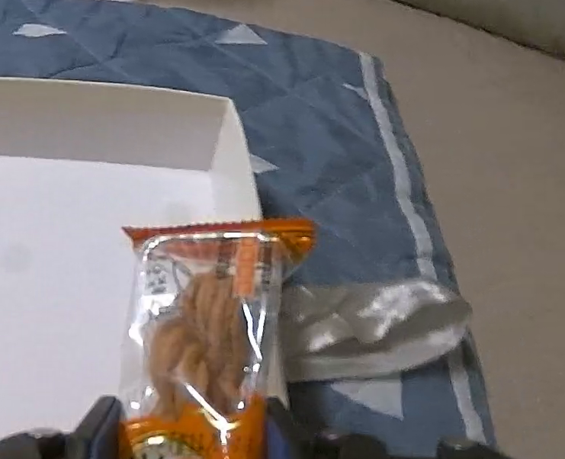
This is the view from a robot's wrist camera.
**Question:** For this photo, is the surface at column 33, row 388 or the surface at column 181, row 444 closer to the camera?
**Answer:** Looks like the surface at column 181, row 444.

**Question:** How far does the camera sit from the surface at column 402, row 417? No need to be exact.
**Answer:** Depth: 25 cm.

**Question:** How long would a straight line from the surface at column 268, row 321 to the surface at column 181, row 444 be? No need to be exact.
**Answer:** Straight line: 4 cm.

**Question:** What's the camera's distance to the surface at column 268, row 321? No need to be exact.
**Answer:** It's about 14 cm away.

**Question:** Do you think the surface at column 303, row 122 or the surface at column 103, row 282 is closer to the camera?
**Answer:** The surface at column 103, row 282 is in front.

**Question:** Report the depth value at the surface at column 479, row 454. No need to be exact.
**Answer:** I'd say 9 cm.

**Question:** Give an estimate of the distance between the surface at column 103, row 282 and the surface at column 479, row 454. No need to be exact.
**Answer:** It's about 21 cm.

**Question:** Estimate the true distance between the surface at column 33, row 388 and the surface at column 402, row 417. No need to be exact.
**Answer:** Just about 17 cm.

